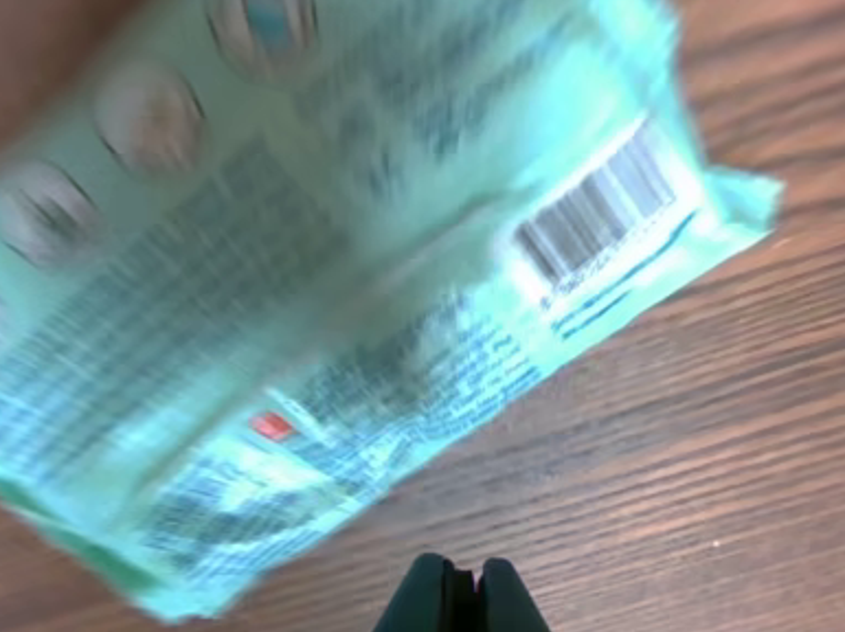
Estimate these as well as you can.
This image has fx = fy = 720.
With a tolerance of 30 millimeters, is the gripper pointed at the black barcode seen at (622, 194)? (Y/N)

N

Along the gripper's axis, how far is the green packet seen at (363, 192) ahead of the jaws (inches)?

1.3 inches

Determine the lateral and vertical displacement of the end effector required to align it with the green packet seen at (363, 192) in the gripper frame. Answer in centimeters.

Left by 1.3 centimeters, up by 4.6 centimeters

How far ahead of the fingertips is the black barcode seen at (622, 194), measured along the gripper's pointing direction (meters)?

0.030 meters

